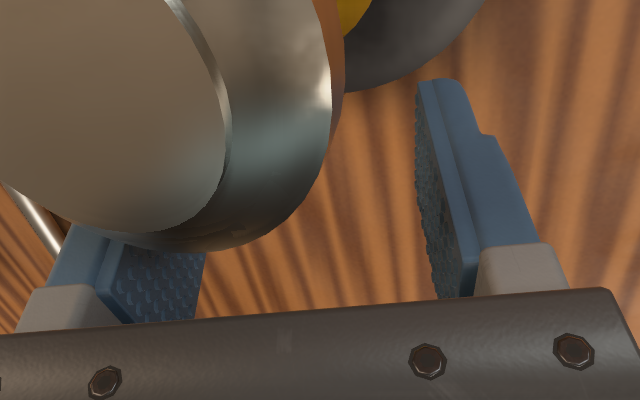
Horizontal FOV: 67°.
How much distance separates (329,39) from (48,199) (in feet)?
0.14

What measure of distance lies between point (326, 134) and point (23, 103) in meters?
0.04

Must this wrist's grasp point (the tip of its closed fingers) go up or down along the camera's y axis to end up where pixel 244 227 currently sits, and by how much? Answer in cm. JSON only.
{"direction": "down", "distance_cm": 1.6}

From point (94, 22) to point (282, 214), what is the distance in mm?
31

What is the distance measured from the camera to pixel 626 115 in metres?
0.16

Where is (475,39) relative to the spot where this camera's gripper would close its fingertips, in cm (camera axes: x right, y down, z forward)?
(5.5, -3.9, 2.4)

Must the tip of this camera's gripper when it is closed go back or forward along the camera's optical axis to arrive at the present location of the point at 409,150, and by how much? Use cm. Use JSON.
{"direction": "forward", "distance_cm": 5.7}

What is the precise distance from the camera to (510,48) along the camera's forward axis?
0.15 m

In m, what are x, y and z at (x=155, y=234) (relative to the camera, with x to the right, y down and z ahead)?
(-0.023, 0.005, 0.068)

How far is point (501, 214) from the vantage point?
83mm

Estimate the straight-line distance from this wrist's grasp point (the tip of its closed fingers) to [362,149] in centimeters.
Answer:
6.7

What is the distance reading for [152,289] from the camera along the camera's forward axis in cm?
10.1

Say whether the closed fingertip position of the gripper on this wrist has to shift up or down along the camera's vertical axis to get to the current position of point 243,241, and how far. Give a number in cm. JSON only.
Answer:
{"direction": "down", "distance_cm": 1.9}

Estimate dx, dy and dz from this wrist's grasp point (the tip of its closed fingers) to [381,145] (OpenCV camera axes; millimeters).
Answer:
(29, -9, 59)

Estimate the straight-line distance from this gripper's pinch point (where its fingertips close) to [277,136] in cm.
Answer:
7.8

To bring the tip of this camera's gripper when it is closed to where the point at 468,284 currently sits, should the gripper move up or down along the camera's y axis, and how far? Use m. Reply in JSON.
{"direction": "down", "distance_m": 0.027}

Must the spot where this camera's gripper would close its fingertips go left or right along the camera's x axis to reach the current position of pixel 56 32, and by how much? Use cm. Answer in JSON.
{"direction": "left", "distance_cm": 2.1}

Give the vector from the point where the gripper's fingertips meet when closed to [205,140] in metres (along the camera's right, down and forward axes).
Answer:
(-0.008, 0.006, -0.079)

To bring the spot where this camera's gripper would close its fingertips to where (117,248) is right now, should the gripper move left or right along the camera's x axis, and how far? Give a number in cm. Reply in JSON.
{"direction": "left", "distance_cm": 3.4}

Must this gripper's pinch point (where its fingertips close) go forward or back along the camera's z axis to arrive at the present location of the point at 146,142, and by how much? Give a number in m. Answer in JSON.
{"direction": "back", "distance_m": 0.077}
